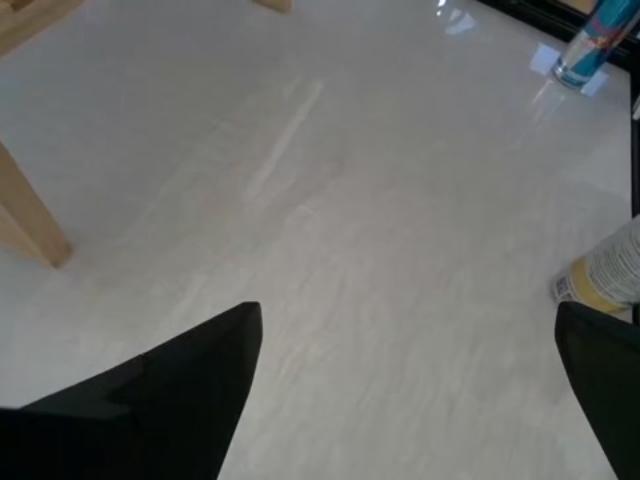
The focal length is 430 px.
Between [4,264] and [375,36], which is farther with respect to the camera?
[375,36]

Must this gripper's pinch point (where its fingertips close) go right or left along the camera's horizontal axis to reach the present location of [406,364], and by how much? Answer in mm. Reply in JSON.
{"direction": "right", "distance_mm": 45}

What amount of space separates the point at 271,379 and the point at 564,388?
0.237 m

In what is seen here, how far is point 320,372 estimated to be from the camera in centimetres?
31.3

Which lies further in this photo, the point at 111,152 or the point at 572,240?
the point at 572,240

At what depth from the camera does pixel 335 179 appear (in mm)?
402

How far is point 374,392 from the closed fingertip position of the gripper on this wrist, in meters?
0.223

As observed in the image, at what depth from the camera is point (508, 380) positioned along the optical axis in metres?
0.329

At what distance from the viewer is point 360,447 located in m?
0.291

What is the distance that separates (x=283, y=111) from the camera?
0.435 metres

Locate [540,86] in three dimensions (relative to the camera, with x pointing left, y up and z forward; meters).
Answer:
(-0.287, 0.200, 0.533)

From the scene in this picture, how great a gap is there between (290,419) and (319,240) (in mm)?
142

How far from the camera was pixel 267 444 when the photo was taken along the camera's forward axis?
0.935 feet

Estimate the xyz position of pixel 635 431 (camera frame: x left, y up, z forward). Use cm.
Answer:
(-5.7, -3.5, 7.1)

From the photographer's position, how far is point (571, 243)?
410 millimetres

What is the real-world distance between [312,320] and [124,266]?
0.144 meters

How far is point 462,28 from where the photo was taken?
56.7cm

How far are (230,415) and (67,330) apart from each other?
0.259m

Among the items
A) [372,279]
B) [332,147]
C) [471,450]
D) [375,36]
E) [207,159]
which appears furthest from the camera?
[375,36]

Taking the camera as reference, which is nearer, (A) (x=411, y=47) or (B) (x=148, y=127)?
(B) (x=148, y=127)

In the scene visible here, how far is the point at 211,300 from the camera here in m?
0.327

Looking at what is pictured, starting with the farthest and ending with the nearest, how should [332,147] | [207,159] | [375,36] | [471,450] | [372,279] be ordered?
1. [375,36]
2. [332,147]
3. [207,159]
4. [372,279]
5. [471,450]

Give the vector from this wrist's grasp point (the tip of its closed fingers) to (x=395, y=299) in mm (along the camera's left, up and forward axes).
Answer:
(-41, -29, 242)

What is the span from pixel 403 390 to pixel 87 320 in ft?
0.742

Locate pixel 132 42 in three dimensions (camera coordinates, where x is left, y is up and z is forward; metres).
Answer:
(0.184, 0.196, 0.448)

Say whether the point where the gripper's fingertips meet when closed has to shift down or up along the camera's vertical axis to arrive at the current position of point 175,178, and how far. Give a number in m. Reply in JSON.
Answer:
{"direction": "up", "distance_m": 0.072}
